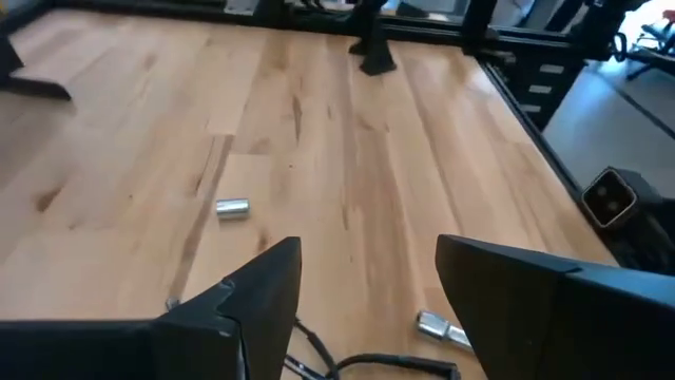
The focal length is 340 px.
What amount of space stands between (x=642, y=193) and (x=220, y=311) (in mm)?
357

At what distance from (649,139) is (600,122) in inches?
10.54

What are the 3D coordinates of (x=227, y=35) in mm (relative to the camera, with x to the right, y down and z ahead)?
(-186, -260, 560)

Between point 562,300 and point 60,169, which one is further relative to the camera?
point 60,169

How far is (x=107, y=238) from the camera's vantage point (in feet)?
0.871

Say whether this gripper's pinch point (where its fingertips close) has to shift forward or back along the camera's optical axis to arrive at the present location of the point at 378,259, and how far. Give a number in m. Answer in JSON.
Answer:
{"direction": "forward", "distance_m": 0.171}

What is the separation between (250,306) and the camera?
0.209 feet

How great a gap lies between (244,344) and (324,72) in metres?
0.487

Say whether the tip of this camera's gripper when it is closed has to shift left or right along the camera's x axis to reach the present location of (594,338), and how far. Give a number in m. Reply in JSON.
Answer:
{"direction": "right", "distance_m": 0.027}

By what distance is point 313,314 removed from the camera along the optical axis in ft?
0.792

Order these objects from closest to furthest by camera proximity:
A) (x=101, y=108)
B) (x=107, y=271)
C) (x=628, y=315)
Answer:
(x=628, y=315) → (x=107, y=271) → (x=101, y=108)

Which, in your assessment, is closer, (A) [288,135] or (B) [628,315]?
(B) [628,315]

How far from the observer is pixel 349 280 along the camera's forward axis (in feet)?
0.867

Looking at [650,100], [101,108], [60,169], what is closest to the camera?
[60,169]

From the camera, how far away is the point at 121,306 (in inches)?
9.01

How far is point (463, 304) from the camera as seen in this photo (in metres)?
0.089

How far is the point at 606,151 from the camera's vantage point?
73.17 inches

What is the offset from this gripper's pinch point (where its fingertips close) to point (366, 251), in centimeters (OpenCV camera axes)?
(1.2, 3.0, 17.5)

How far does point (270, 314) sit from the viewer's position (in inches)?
2.90

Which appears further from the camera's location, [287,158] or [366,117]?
[366,117]

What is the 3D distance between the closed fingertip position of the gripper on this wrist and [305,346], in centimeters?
14.5

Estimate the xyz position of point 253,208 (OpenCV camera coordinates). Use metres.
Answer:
(-0.077, 0.013, 0.304)

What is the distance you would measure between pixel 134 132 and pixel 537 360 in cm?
40.3

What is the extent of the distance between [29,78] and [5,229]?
0.215 meters

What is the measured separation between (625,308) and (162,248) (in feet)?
0.925

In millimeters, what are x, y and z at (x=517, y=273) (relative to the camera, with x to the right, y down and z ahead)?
(37, 17, 71)

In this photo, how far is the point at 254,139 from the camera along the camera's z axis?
374 mm
